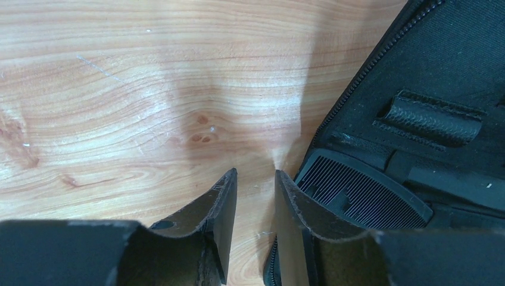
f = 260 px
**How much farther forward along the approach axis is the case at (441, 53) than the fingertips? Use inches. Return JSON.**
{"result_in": 1.8}

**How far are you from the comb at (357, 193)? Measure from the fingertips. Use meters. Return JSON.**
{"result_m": 0.069}

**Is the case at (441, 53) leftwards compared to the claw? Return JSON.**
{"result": false}

